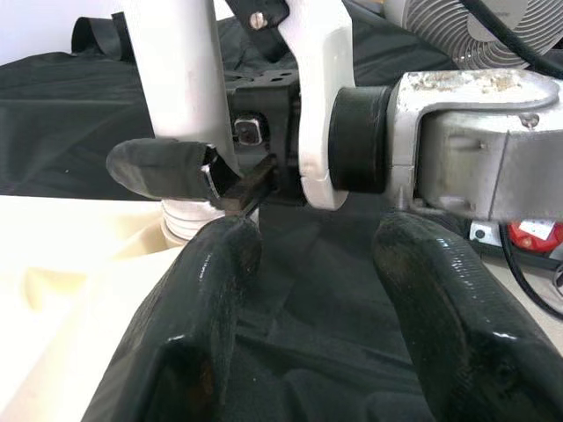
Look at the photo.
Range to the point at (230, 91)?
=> Around 6.4in.
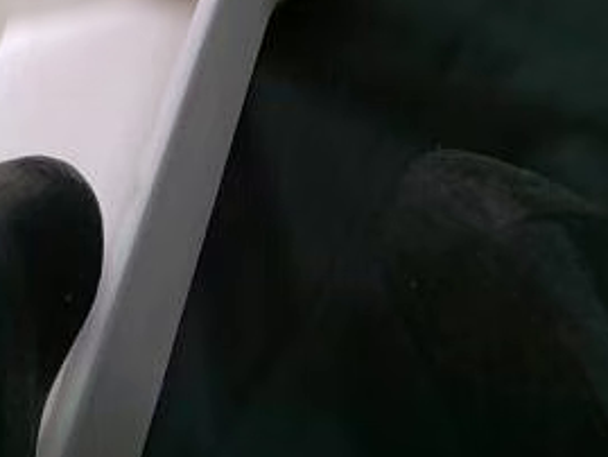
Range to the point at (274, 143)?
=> Around 6.1in.
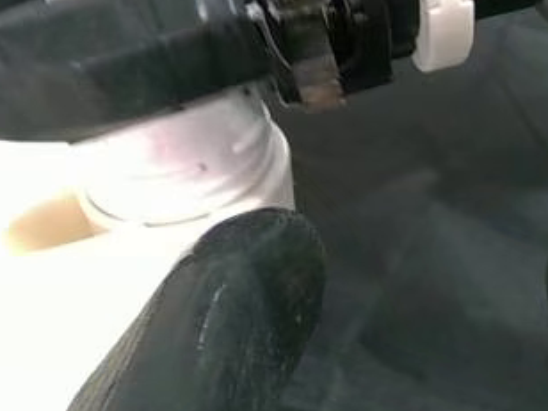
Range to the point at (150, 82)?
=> Around 5.4in.
